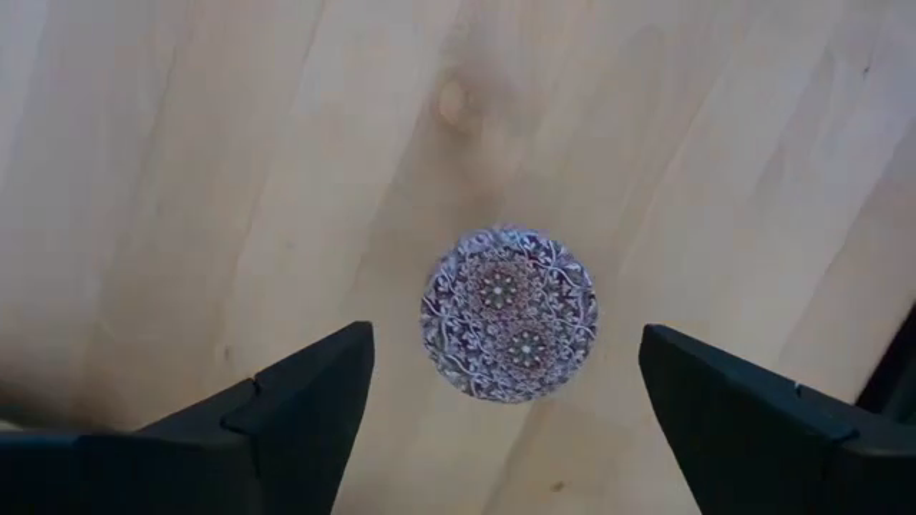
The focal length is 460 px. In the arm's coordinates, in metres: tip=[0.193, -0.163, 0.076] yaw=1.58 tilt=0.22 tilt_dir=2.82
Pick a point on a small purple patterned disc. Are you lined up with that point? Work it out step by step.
Small purple patterned disc: pixel (510, 311)
Going straight down, the gripper lands at: (481, 297)
Gap right in the picture ~ 0.010 m
Gap up in the picture ~ -0.005 m
Picture right, in the arm's axes = (cos(yaw), sin(yaw)) = (cos(1.58), sin(1.58)) = (-0.009, 1.000)
Picture up, in the arm's axes = (-sin(yaw), cos(yaw)) = (-1.000, -0.009)
Move = gap right * picture right + gap up * picture up = 0.010 * (-0.009, 1.000) + (-0.005) * (-1.000, -0.009) = (0.005, 0.010) m
New position = tip + move = (0.193, -0.163) + (0.005, 0.010) = (0.198, -0.153) m
Distance to move = sqrt(0.005**2 + 0.010**2) = 0.011 m
Lined up (within 0.02 m)? 0.011 < 0.02, so yes
